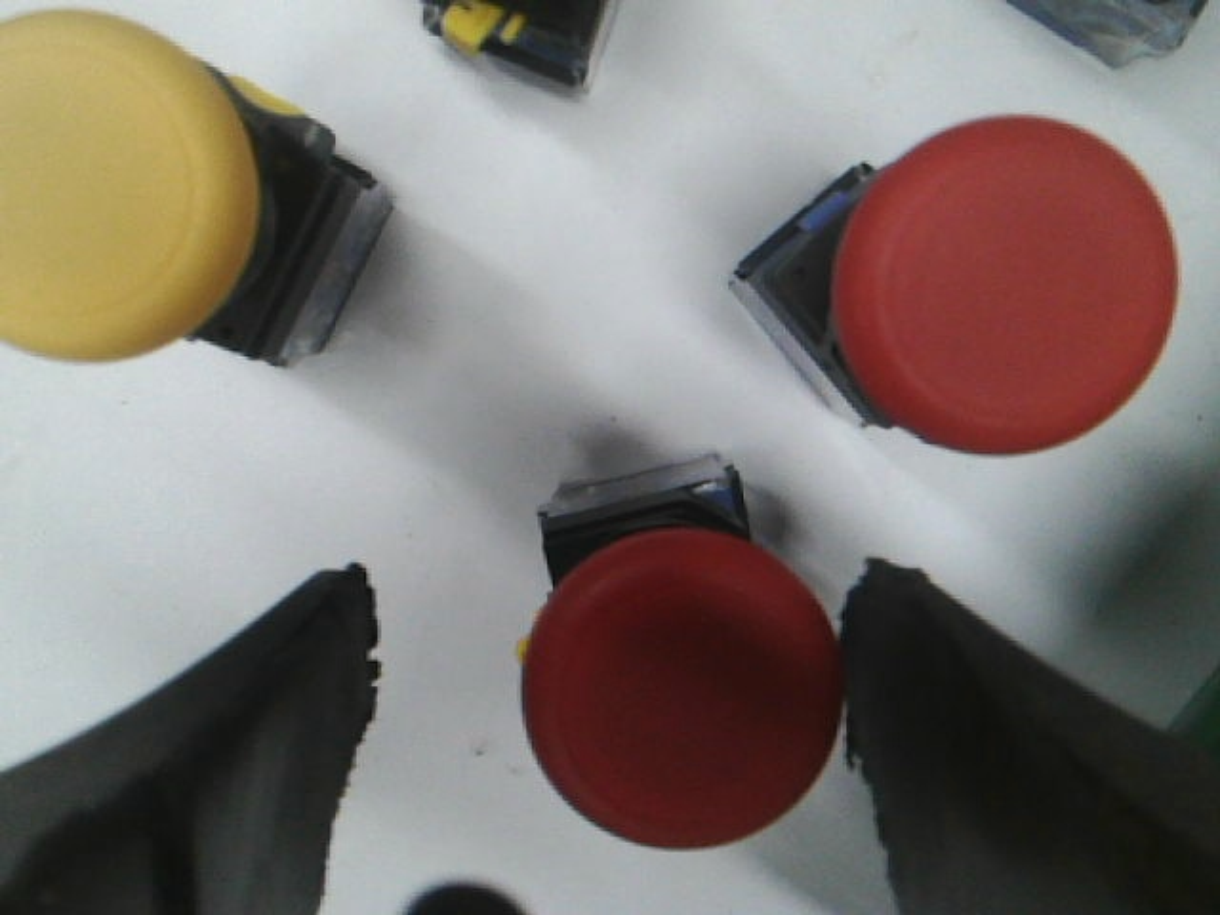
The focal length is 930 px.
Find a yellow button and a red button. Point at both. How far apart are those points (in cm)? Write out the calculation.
Yellow button: pixel (115, 182), depth ≈ 10.1 cm
Red button: pixel (681, 683), depth ≈ 10.8 cm
Gap across the image ≈ 8.3 cm
Depth gap = 10.8 - 10.1 = 0.7 cm
Total distance = √(gap across the image² + depth gap²) = √(8.3² + 0.7²) = 8.3 cm
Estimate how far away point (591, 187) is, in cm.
17.7
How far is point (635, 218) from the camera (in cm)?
17.8
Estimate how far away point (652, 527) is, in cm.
14.9
